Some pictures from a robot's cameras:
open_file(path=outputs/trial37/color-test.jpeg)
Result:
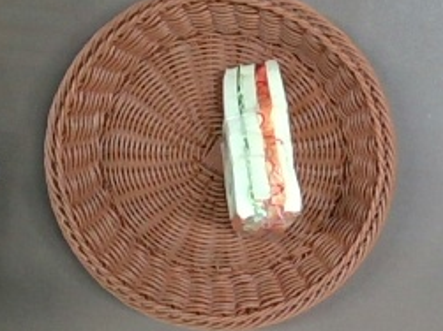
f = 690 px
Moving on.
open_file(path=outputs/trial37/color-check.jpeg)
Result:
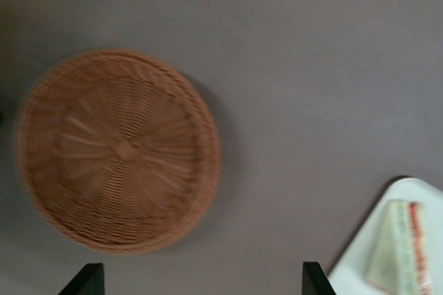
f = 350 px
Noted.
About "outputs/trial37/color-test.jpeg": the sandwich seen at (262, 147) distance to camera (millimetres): 528
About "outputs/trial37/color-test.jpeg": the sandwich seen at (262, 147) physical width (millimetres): 54
